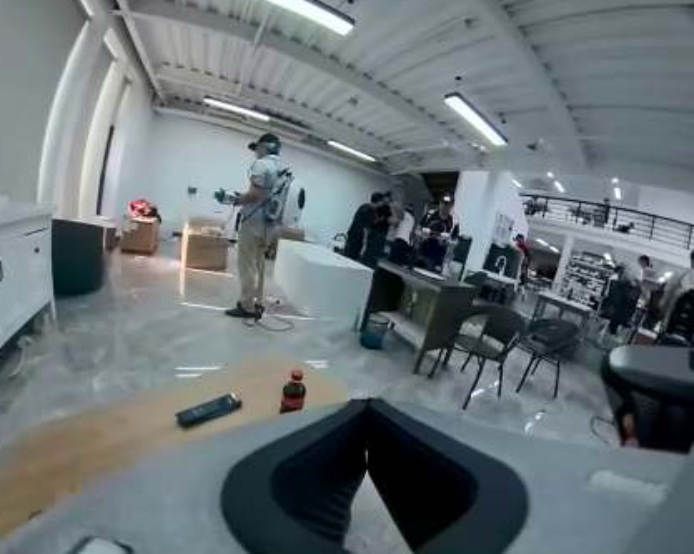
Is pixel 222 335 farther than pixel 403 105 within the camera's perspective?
No

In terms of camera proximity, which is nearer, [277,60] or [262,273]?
[262,273]

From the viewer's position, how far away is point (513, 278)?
12.444 feet

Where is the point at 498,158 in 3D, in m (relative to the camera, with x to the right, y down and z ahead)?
(2.617, -2.089, 3.711)

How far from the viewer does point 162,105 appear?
12.686 feet

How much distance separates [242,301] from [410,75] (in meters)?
3.12

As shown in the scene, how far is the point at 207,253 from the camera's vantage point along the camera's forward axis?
3.26 metres

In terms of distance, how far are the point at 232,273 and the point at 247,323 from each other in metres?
1.58

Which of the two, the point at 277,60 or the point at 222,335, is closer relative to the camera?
the point at 222,335

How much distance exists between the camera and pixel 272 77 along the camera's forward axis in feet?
10.30

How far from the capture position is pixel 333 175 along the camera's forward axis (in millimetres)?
5152

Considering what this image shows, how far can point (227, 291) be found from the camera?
2714mm

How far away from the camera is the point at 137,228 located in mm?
3019

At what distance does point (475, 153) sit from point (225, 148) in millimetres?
4858

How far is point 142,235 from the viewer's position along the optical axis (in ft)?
10.13

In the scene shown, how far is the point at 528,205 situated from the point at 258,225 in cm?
503.1

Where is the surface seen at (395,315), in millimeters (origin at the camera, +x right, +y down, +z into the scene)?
(488, 392, 2511)

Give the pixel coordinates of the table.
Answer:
(74, 446)
